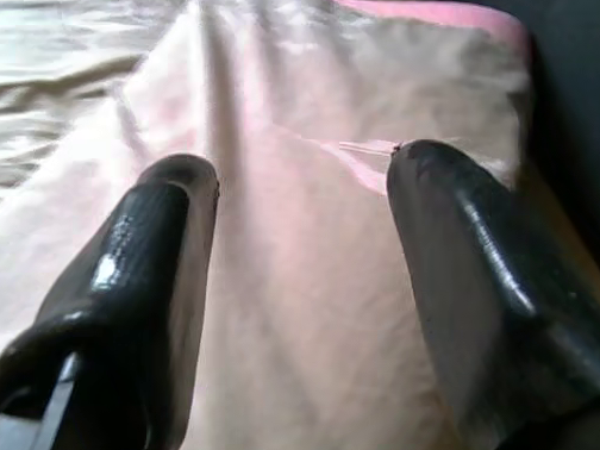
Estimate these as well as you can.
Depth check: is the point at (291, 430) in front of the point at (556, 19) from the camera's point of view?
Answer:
Yes
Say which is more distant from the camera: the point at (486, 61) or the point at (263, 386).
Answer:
The point at (486, 61)
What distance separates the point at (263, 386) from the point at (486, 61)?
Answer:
32.7 cm
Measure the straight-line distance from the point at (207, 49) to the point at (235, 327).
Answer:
28.4 cm
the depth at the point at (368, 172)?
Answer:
32.7 cm
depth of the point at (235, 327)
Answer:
24.8 cm
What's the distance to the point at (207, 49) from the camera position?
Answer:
43.1 cm
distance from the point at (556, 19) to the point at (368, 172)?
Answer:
27.4 cm
